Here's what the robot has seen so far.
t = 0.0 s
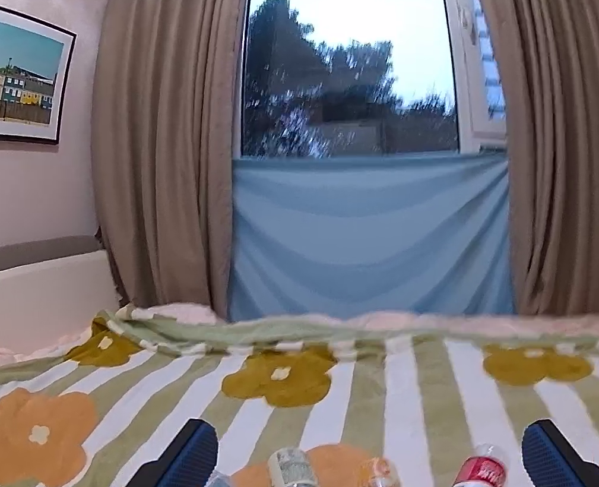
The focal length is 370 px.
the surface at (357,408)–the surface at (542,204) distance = 88.4 cm
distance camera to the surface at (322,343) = 86.1 cm
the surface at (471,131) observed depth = 123.7 cm
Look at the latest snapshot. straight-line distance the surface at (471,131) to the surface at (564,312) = 76.0 cm
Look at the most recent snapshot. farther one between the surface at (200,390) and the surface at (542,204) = The surface at (542,204)
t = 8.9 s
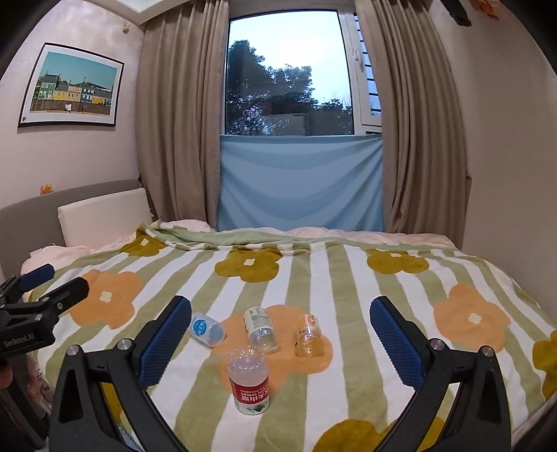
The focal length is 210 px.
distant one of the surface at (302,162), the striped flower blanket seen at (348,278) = The surface at (302,162)
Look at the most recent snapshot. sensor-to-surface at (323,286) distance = 63.9 cm
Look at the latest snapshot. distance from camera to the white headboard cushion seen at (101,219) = 86.8 cm
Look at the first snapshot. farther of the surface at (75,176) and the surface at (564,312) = The surface at (75,176)
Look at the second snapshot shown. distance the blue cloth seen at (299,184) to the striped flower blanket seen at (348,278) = 78.5 cm
